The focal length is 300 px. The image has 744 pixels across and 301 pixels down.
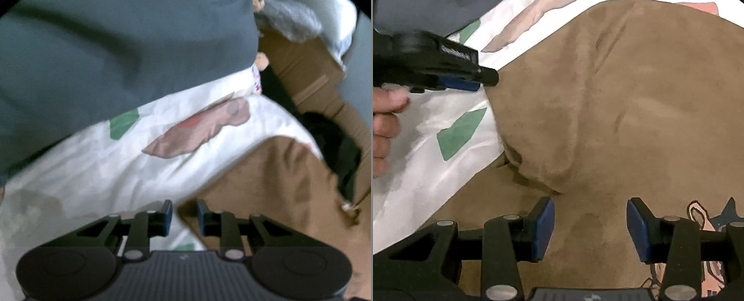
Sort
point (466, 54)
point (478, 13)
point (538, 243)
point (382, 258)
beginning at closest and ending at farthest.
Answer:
point (382, 258) < point (538, 243) < point (466, 54) < point (478, 13)

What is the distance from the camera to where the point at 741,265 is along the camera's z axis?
0.201 feet

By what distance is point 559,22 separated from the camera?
0.35 m

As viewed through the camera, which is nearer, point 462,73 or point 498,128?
point 462,73

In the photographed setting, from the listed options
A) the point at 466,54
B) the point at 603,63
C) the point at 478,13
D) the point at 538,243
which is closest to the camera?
the point at 538,243

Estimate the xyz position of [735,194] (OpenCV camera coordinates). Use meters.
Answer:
(0.143, 0.038, 0.217)

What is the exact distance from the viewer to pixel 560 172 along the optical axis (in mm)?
255

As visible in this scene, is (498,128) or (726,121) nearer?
(726,121)

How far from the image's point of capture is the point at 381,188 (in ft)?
0.95

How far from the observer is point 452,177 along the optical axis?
28.3cm

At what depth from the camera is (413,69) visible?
224mm

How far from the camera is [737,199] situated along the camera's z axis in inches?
8.44

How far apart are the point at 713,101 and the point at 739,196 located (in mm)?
97

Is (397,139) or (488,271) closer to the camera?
(488,271)

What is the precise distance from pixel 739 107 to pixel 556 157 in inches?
7.12

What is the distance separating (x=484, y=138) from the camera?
0.30 m

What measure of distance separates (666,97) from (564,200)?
13.2 cm

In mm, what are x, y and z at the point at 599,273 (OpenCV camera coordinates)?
(27, 87, 203)

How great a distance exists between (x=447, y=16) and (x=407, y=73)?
19.6 cm

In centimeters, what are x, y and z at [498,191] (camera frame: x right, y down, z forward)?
(-5.1, 3.5, 25.6)

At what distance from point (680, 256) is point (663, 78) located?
0.23 m

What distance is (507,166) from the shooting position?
0.27 metres

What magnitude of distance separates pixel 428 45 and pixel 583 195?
167 millimetres
